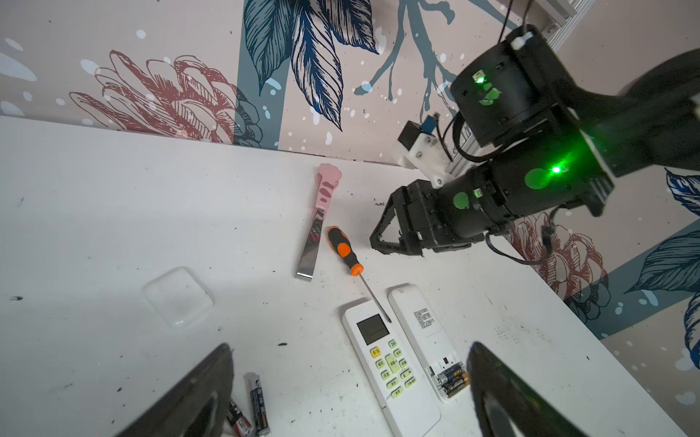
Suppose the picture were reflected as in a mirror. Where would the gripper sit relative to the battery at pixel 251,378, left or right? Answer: left
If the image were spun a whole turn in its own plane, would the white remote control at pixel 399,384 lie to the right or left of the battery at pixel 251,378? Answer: right
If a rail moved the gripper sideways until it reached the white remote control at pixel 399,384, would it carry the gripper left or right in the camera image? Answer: right
